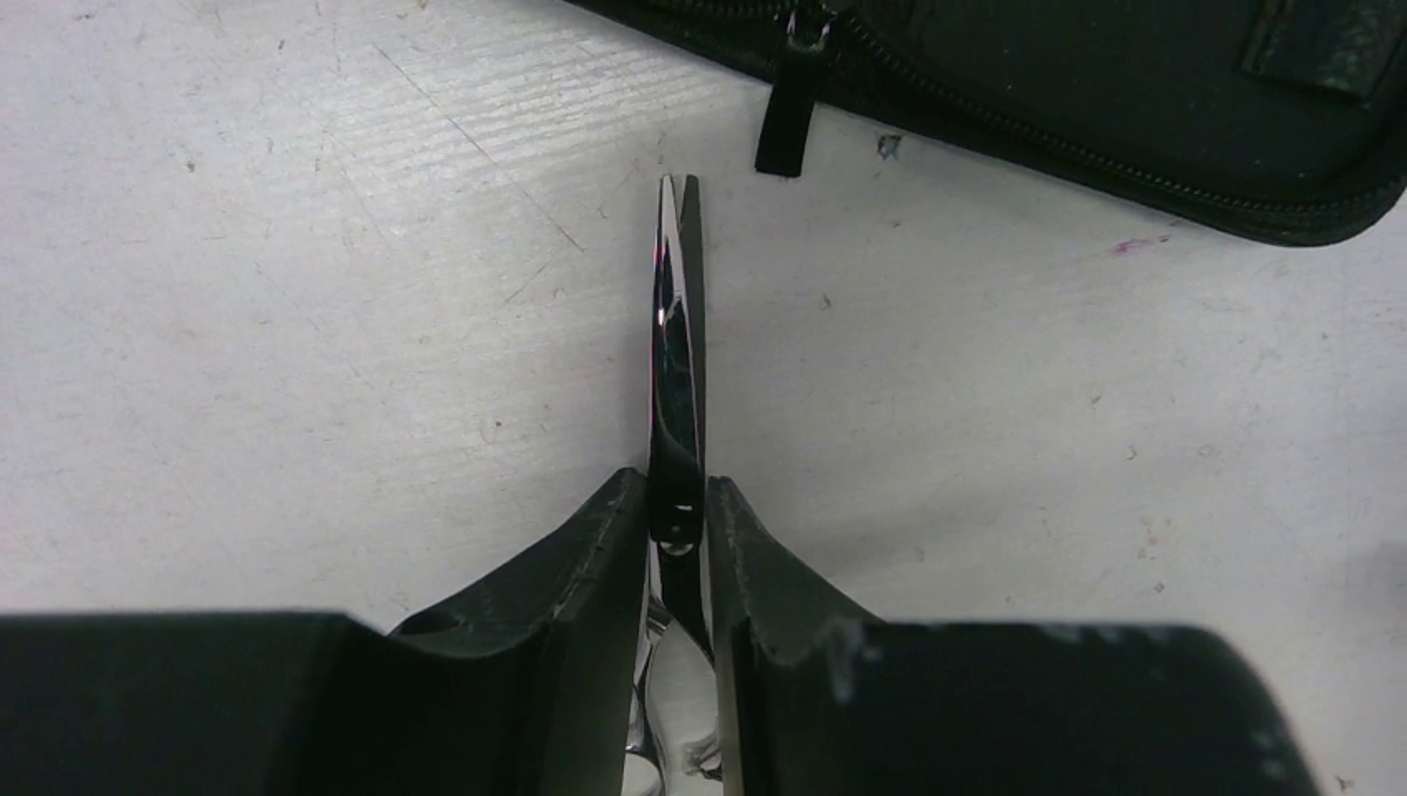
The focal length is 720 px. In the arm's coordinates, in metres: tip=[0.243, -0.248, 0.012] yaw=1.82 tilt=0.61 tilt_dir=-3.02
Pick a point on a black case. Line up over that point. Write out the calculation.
Black case: at (1208, 106)
Going straight down, the gripper lands at: (674, 488)
Gap right in the image ≈ 0.092 m
Gap up in the image ≈ 0.074 m
Image right, in the arm's axes = (cos(yaw), sin(yaw)) = (cos(1.82), sin(1.82)) = (-0.247, 0.969)
Image up, in the arm's axes = (-sin(yaw), cos(yaw)) = (-0.969, -0.247)
Move = gap right × image right + gap up × image up = 0.092 × (-0.247, 0.969) + 0.074 × (-0.969, -0.247) = (-0.094, 0.071) m
New position = tip + move = (0.243, -0.248) + (-0.094, 0.071) = (0.149, -0.177) m
Length of the move = √((-0.094)² + 0.071²) = 0.118 m
Already lined up (within 0.02 m)? 0.118 ≥ 0.02, so no
